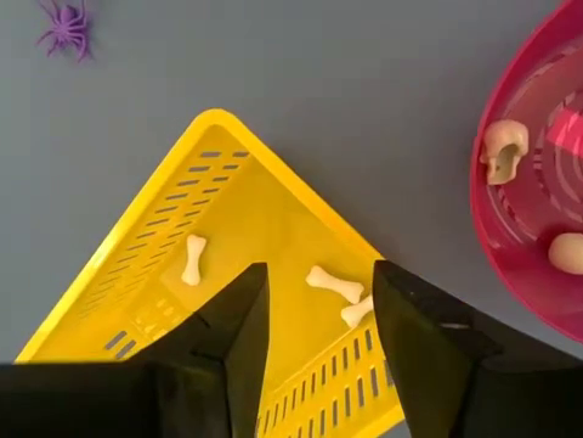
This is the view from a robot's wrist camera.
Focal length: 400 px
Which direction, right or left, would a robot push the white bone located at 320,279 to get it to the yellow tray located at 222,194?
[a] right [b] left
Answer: [b]
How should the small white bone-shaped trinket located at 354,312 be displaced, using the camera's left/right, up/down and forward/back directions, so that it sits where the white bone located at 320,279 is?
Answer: Left by 1.5 centimetres, up by 1.5 centimetres and forward by 0.1 centimetres.
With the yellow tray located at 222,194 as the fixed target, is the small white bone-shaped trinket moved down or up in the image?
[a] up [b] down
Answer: [a]
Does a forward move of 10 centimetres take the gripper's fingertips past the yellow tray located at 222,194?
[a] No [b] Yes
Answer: [b]
